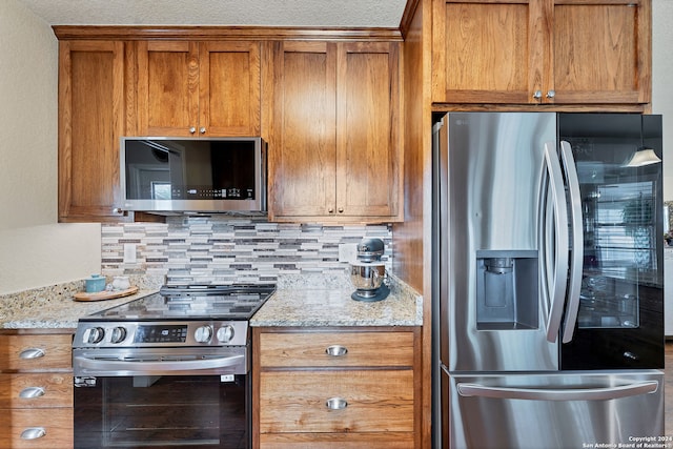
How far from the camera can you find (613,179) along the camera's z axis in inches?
53.5

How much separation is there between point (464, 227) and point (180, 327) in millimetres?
1246

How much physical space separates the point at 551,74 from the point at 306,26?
3.97 ft

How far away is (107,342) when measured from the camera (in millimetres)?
1454

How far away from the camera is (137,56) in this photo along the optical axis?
1870 mm

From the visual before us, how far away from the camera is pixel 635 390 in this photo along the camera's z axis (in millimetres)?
1354

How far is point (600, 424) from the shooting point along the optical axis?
1.36 m

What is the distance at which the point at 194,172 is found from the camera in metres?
1.74

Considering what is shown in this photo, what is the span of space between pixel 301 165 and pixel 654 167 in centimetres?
153

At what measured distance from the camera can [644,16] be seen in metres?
1.46

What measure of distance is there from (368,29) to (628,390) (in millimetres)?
2005

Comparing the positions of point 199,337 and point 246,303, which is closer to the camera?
point 199,337

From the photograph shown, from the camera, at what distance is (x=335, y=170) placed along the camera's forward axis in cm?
190

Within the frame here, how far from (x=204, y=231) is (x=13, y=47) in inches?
49.1

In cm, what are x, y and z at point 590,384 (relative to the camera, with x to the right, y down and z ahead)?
(100, 63, 138)

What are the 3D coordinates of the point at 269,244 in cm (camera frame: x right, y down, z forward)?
(-42, 13, 220)

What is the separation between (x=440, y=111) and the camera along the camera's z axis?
4.89 feet

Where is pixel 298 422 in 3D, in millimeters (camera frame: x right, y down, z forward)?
(-163, 839, 1479)

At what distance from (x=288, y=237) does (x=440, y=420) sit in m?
1.28

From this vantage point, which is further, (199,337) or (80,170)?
(80,170)

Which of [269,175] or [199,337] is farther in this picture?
[269,175]
